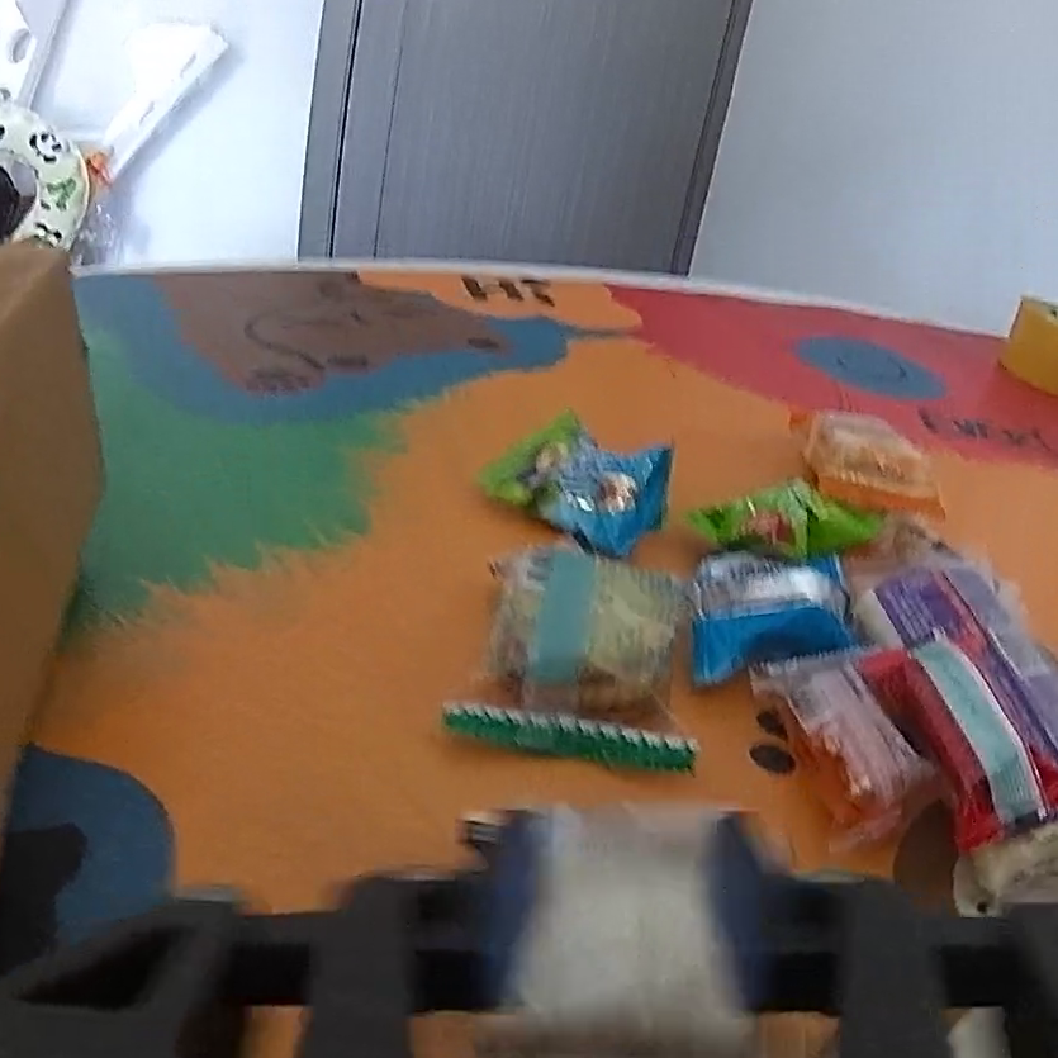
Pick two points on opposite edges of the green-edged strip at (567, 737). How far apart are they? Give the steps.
Physical size ≈ 6.4 cm
Endpoints: (442, 719), (696, 757)
Apparent size = sqrt((696 - 442)^2 + (757 - 719)^2) = 257 px
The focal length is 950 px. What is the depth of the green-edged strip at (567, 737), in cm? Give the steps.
Depth = focal length * physical size / apparent size = 950 * 6.4 / 257 = 23.7 cm
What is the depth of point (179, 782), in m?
0.205
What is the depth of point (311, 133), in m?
1.611
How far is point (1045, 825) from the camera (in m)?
0.217
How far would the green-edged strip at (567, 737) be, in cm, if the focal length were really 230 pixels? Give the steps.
Depth = focal length * physical size / apparent size = 230 * 6.4 / 257 = 5.7 cm
